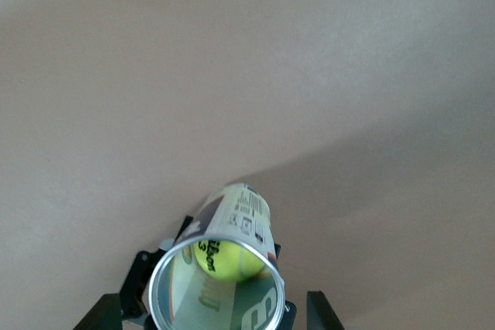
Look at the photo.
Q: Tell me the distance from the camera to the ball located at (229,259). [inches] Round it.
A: 10
